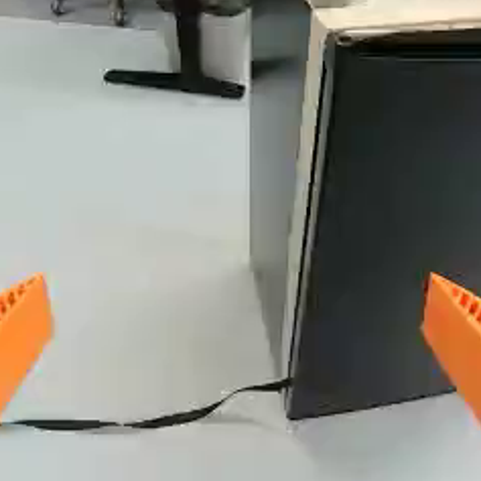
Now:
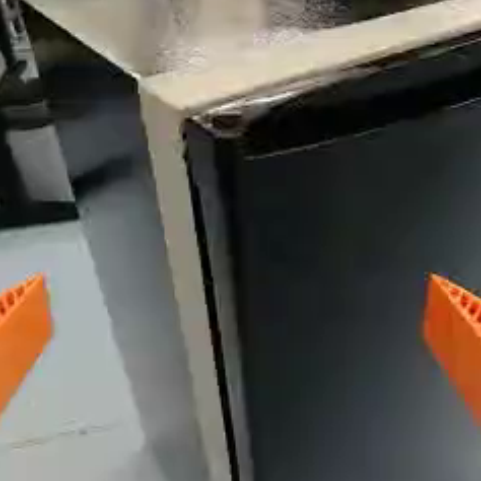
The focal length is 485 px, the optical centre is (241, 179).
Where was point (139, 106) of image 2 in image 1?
[309, 26]
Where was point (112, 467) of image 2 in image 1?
[224, 267]
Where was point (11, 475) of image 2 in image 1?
[160, 250]
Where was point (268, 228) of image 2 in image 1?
[355, 94]
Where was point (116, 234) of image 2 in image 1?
[276, 95]
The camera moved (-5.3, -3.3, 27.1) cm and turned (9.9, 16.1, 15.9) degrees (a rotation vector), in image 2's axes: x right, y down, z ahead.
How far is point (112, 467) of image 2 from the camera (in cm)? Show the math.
Match in image 1: (224, 267)
Lens distortion: small
Without the rotation = (224, 267) rotated by (-9.9, -16.1, -15.9) degrees = (120, 384)
Parallax in y = 384 − 467 = -83 px
Pixels from centre = 384 − 179 = 205 px
Depth = (focal length × move down − pixels from centre × move ahead) / parallax = (485 × (-3.3) − 205 × 27.1) / (-83) = (-1600.5 − 5555.5) / (-83) = -7156 / (-83) = 86.2 cm
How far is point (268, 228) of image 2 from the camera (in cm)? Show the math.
Match in image 1: (355, 94)
Lens distortion: small
Without the rotation = (355, 94) rotated by (-9.9, -16.1, -15.9) degrees = (202, 171)
Parallax in x = 202 − 268 = -66 px
Pixels from centre = 202 − 241 = -39 px
Depth = (focal length × move right − pixels from centre × move ahead) / parallax = (485 × (-5.3) − (-39) × 27.1) / (-66) = (-2570.5 − (-1056.9)) / (-66) = -1513.6 / (-66) = 22.9 cm
